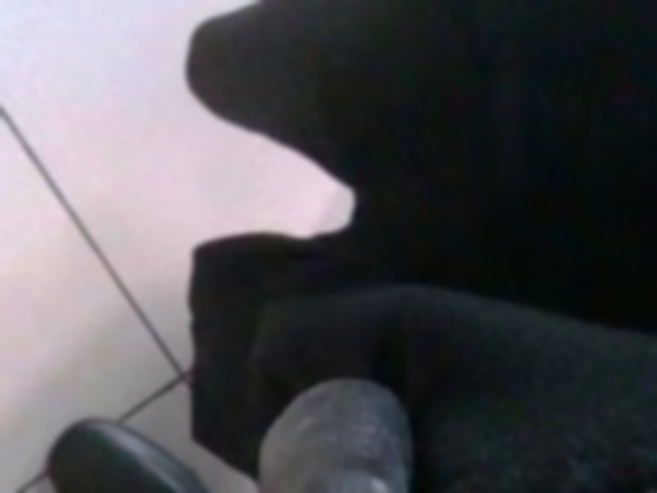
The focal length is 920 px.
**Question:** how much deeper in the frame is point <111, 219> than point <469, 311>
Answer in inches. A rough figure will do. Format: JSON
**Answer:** {"value_in": 21}

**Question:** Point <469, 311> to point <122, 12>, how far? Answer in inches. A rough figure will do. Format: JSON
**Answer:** {"value_in": 23}

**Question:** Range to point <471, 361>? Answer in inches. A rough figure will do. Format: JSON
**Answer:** {"value_in": 4}

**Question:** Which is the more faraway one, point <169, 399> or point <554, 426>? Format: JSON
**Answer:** {"value": "point <169, 399>"}

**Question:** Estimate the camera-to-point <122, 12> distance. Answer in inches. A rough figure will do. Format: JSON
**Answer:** {"value_in": 25}

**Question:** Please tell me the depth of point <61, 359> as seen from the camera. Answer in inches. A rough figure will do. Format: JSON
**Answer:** {"value_in": 24}

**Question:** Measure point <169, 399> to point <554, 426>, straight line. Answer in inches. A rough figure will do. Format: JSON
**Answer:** {"value_in": 23}

